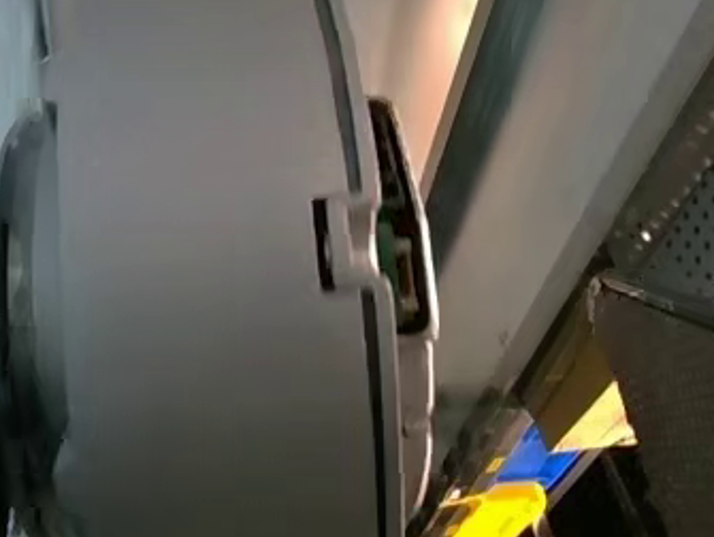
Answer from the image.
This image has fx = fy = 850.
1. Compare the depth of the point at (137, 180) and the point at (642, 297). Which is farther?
The point at (642, 297)
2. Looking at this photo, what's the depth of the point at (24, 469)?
8.3 centimeters
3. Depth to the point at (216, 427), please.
7.6 centimeters
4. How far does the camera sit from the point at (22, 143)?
8.4 centimeters
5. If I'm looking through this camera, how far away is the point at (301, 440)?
7.8 centimeters
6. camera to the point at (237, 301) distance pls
7.6 centimeters
